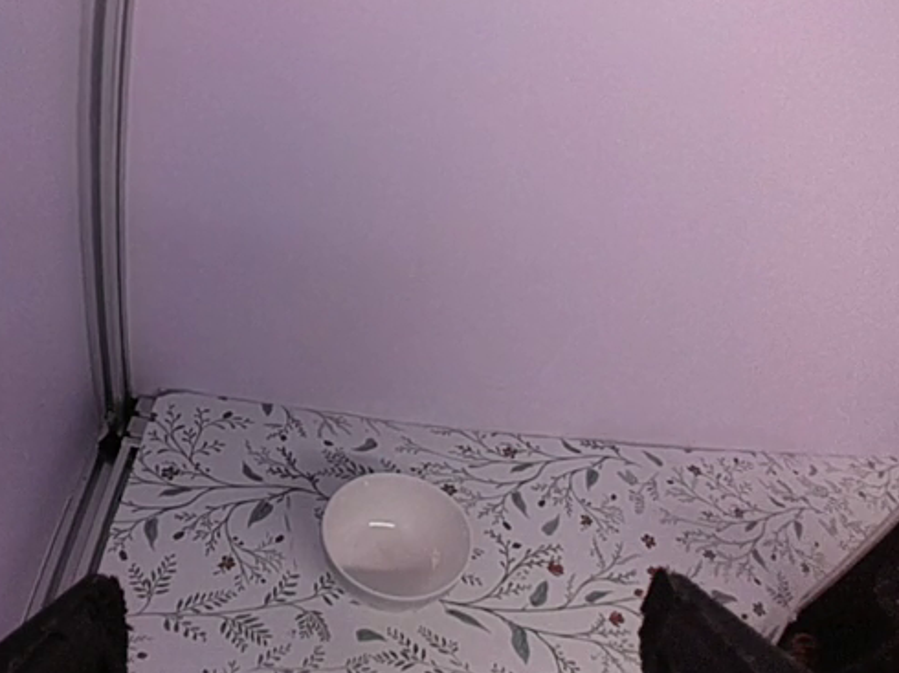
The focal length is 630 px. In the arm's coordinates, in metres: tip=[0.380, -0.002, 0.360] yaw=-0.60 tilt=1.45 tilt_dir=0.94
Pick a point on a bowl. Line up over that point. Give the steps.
Bowl: pixel (397, 538)
Going straight down, the gripper lands: below the picture
Error right in the picture ≈ 0.077 m
Error up in the picture ≈ 0.255 m
Picture right, in the arm's axes = (cos(yaw), sin(yaw)) = (cos(-0.60), sin(-0.60)) = (0.825, -0.565)
Picture up, in the arm's axes = (-sin(yaw), cos(yaw)) = (0.565, 0.825)
Move = error right · picture right + error up · picture up = 0.077 · (0.825, -0.565) + 0.255 · (0.565, 0.825) = (0.208, 0.167) m
New position = tip + move = (0.380, -0.002) + (0.208, 0.167) = (0.588, 0.165) m
Length of the move = √(0.208² + 0.167²) = 0.267 m
Lined up before the move (within 0.02 m)? 0.267 ≥ 0.02, so no
